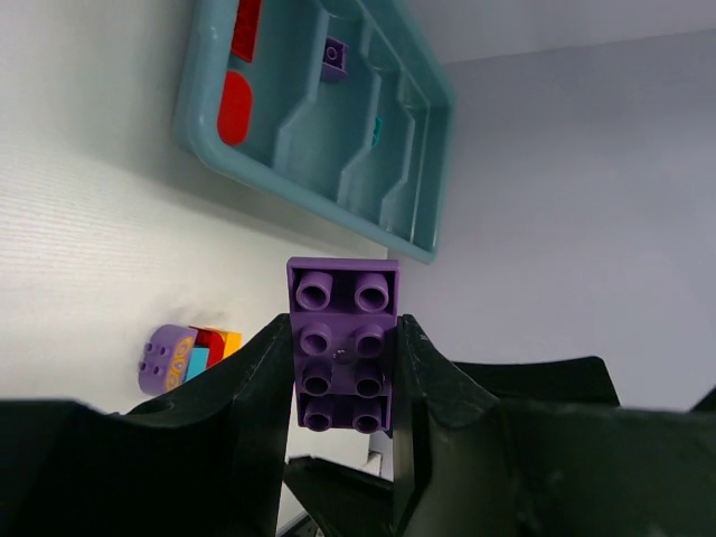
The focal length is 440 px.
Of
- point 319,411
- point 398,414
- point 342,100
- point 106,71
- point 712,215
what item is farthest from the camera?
point 712,215

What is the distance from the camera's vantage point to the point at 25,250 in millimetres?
281

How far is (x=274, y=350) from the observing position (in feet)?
0.365

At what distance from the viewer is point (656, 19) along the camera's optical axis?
572 millimetres

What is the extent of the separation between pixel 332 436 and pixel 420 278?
31.4 centimetres

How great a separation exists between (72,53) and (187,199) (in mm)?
135

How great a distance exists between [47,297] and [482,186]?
0.644 meters

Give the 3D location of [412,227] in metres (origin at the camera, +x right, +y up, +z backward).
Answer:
(0.098, 0.079, -0.729)

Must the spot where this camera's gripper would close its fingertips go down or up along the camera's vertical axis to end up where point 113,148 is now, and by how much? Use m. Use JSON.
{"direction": "up", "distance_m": 0.113}

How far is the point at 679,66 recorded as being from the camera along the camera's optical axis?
617 mm

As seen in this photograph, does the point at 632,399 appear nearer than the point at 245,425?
No

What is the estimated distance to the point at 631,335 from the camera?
0.642m

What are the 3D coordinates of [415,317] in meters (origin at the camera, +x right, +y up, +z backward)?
(0.113, -0.076, -0.799)

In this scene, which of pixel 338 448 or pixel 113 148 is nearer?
pixel 113 148

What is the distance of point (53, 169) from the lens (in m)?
0.291

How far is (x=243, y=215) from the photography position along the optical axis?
1.496 ft

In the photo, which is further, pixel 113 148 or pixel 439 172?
pixel 439 172

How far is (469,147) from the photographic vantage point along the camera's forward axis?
0.757 meters

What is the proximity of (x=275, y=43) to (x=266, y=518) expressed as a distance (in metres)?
0.433

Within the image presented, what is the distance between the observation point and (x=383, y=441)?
829 mm

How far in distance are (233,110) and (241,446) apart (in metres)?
0.354

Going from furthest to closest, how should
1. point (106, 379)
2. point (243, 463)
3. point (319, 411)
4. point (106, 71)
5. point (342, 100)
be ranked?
point (342, 100)
point (106, 379)
point (106, 71)
point (319, 411)
point (243, 463)

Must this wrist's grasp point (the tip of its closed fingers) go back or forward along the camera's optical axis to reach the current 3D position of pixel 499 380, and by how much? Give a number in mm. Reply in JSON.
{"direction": "forward", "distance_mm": 35}

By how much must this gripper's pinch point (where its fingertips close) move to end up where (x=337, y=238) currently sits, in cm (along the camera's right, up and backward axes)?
(-1.8, 6.9, -48.0)

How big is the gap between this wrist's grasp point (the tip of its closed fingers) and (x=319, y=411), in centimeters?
2.9

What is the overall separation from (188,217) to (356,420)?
12.27 inches

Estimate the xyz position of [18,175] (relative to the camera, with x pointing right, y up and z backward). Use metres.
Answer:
(-0.212, 0.063, -0.274)
